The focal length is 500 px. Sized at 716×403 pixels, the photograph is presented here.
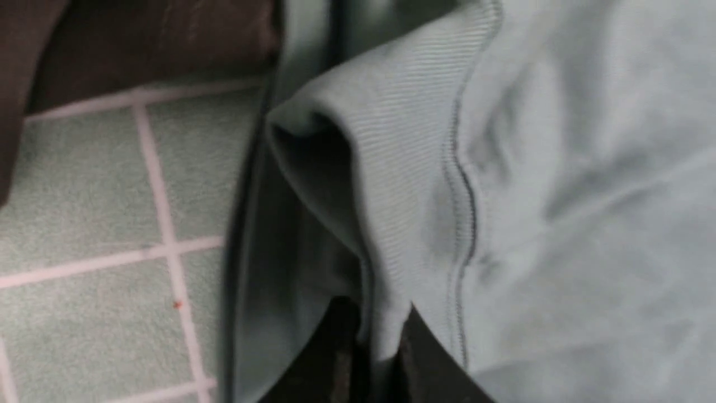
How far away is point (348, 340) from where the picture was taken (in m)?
0.093

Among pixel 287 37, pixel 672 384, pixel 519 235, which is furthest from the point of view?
pixel 672 384

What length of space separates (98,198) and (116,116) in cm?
2.1

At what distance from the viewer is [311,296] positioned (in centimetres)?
12.6

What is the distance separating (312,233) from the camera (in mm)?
126

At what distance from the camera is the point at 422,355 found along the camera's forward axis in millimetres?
87

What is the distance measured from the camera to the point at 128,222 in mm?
126

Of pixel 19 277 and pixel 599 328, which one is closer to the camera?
pixel 19 277

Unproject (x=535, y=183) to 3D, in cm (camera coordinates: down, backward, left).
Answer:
(-0.7, -13.6, -4.7)

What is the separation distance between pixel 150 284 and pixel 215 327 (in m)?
0.020

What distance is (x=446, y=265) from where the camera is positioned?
0.132 m

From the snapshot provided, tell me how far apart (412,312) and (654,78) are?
0.311ft

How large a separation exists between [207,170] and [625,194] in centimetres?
11.4

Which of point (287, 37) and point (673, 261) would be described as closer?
point (287, 37)

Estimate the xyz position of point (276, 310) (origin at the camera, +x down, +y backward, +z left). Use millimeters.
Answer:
(26, -128, 21)

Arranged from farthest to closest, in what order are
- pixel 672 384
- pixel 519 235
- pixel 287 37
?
pixel 672 384, pixel 519 235, pixel 287 37

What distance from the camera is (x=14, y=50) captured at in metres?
0.102

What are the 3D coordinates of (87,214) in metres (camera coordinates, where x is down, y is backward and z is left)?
(0.002, -0.125, 0.067)

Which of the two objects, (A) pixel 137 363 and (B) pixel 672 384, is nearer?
(A) pixel 137 363

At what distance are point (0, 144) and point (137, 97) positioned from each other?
0.030 m

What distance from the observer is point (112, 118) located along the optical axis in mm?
122

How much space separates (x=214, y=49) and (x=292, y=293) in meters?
0.061

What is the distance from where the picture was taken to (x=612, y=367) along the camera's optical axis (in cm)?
15.5
